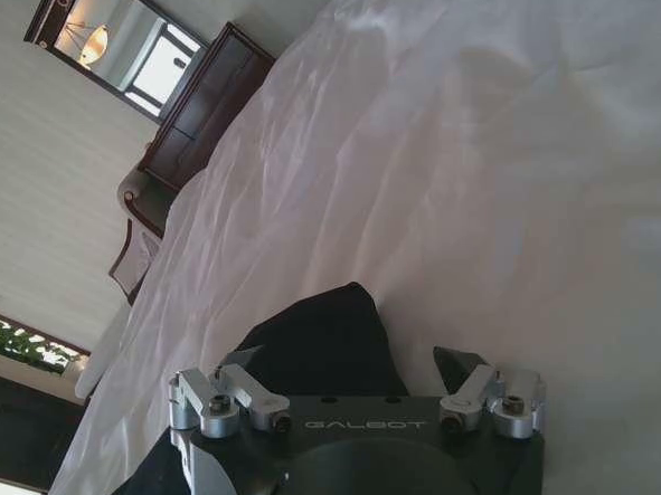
Of the spot at (x=432, y=113) and the spot at (x=50, y=124), the one in front from the camera's view is the spot at (x=432, y=113).
Measured from the camera, the closer of the spot at (x=550, y=293) and the spot at (x=164, y=165) is the spot at (x=550, y=293).
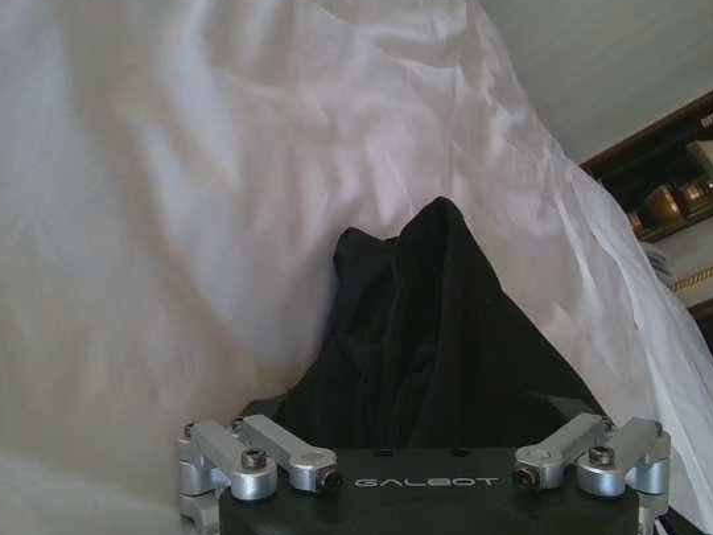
Of the spot at (x=680, y=185) and the spot at (x=349, y=140), the one in front from the camera's view is the spot at (x=349, y=140).
Measured from the camera, the closer of the spot at (x=289, y=295) and the spot at (x=560, y=132) is the spot at (x=289, y=295).
